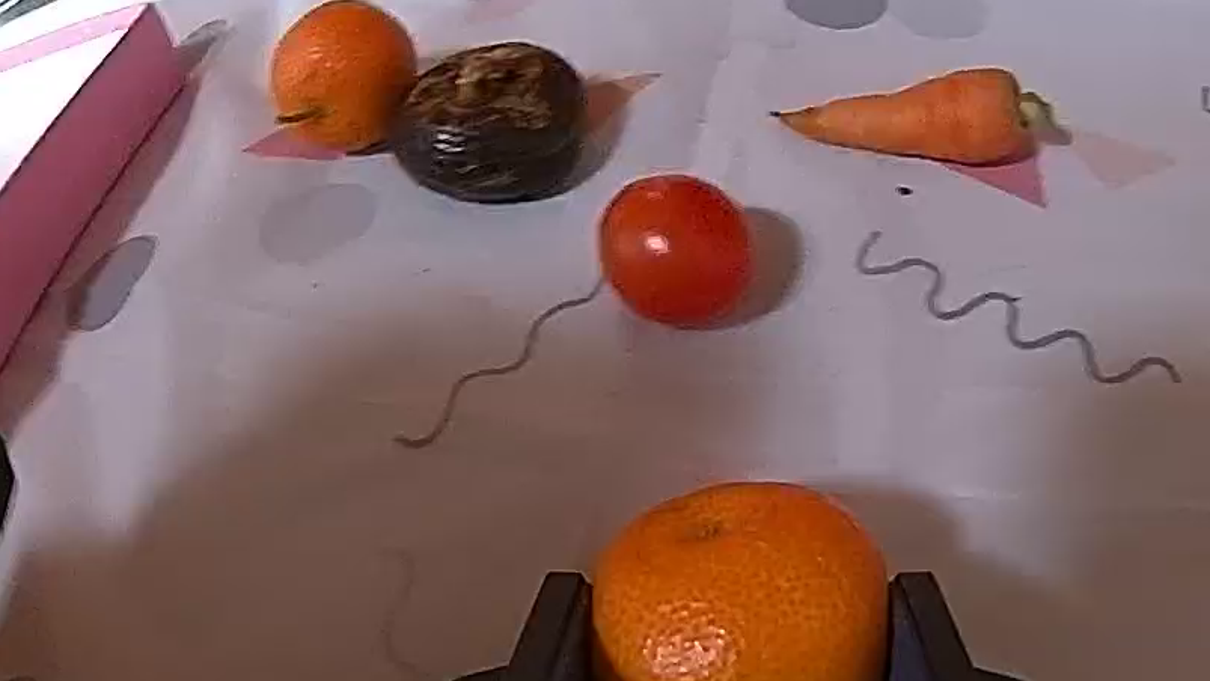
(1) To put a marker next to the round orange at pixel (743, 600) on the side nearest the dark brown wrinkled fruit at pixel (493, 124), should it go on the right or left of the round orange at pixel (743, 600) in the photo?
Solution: left
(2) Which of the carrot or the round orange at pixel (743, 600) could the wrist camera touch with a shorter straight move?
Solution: the round orange
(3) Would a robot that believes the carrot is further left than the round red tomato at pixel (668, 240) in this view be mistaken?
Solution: yes
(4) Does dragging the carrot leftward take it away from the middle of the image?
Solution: no
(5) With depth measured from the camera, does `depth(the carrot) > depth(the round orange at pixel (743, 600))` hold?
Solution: yes
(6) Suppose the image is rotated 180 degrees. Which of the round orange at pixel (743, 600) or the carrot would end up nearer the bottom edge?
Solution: the carrot
